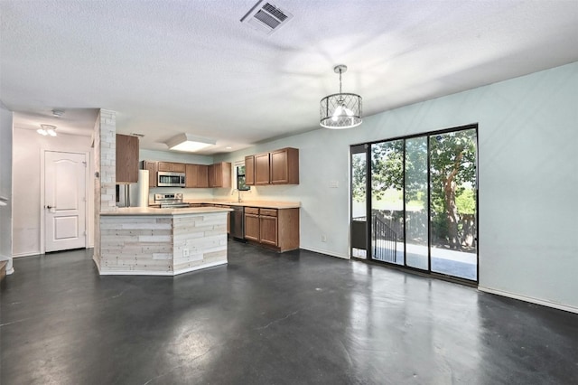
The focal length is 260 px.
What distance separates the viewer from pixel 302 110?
4.10m

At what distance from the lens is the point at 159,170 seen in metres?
7.31

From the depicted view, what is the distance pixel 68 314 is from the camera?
102 inches

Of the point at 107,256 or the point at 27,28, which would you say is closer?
the point at 27,28

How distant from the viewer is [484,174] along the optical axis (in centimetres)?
318

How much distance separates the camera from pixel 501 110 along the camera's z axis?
3.04 m

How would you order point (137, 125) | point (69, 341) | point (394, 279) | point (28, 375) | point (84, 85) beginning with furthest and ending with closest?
1. point (137, 125)
2. point (394, 279)
3. point (84, 85)
4. point (69, 341)
5. point (28, 375)

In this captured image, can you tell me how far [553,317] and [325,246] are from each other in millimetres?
3206

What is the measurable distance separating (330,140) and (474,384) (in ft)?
13.4

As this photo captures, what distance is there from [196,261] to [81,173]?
3.65m

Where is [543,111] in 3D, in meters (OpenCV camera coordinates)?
(2.72, -0.87, 2.78)

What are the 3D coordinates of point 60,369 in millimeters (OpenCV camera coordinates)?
(-1585, 1227, 1803)

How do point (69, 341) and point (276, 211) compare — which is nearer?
point (69, 341)

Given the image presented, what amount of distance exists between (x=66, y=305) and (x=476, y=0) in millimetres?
4563

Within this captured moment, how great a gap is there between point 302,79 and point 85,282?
3.87 m

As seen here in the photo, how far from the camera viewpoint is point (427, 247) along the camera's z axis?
12.4 ft

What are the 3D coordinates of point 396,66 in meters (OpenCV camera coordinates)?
(1.09, -1.28, 2.64)

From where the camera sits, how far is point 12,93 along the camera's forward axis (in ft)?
10.7

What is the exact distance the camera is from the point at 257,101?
3.67 meters

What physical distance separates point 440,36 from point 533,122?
1.68 meters

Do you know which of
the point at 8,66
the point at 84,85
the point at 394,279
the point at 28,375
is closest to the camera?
the point at 28,375

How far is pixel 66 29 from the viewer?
199 centimetres

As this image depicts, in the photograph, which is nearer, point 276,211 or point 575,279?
point 575,279
